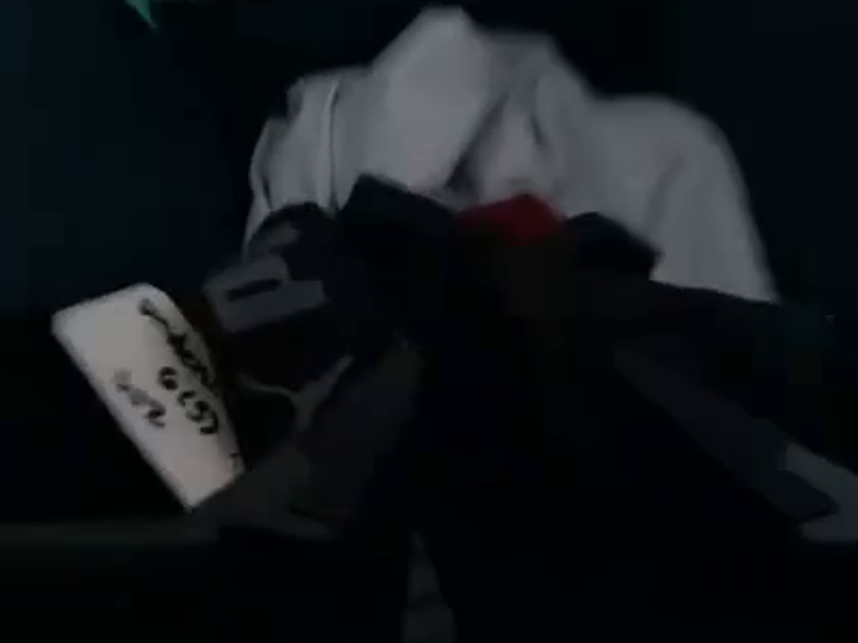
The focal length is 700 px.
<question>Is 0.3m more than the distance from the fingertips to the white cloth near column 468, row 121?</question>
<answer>Yes.</answer>
